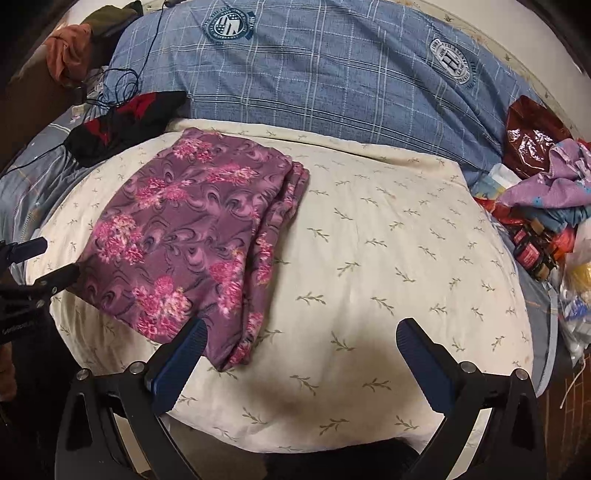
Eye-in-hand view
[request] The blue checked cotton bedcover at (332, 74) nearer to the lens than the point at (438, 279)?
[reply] no
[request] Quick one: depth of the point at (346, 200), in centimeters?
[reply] 30.0 centimeters
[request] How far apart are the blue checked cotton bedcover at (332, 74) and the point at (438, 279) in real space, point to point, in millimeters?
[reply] 469 millimeters
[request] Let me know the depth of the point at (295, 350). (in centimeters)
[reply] 17.9 centimeters
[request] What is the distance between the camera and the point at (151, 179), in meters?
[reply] 0.213 meters
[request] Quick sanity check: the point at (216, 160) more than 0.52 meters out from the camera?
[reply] no
